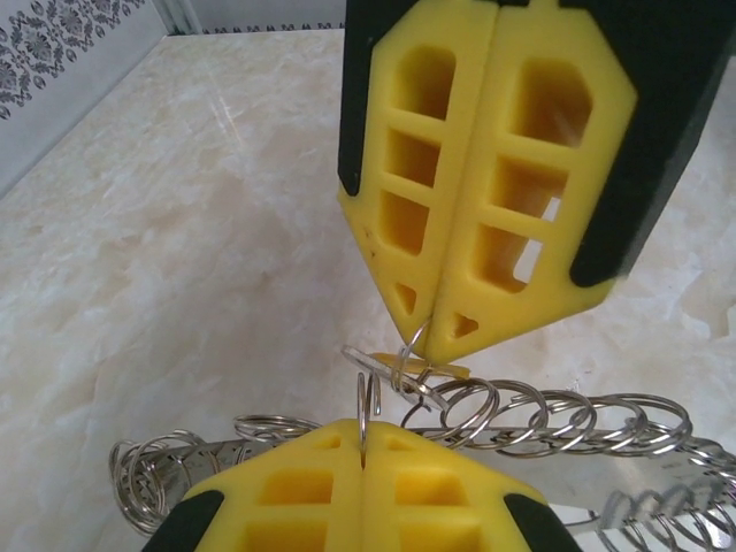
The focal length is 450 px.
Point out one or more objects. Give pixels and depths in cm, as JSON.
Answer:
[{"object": "low wall", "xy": [58, 46], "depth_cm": 54.9}]

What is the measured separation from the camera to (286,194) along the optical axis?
393 mm

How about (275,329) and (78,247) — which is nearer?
(275,329)

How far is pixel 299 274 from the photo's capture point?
1.104 ft

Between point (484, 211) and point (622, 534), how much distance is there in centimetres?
20.8

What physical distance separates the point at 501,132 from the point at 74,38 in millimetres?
692

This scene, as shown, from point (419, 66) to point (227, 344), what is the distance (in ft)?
0.89

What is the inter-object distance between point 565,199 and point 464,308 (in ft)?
0.08

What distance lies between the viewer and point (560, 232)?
0.206 feet

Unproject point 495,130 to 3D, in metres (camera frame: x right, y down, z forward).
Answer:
(0.019, -0.021, 0.064)

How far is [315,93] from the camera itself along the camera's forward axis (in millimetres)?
483

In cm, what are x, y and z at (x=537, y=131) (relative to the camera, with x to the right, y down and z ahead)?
(2.6, -2.2, 6.7)

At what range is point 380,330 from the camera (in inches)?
11.61

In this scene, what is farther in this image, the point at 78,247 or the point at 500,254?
the point at 78,247

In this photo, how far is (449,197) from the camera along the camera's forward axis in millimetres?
73

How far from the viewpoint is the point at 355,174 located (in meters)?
0.08

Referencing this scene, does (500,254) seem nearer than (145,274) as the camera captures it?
Yes

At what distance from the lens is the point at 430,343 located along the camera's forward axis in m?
0.09
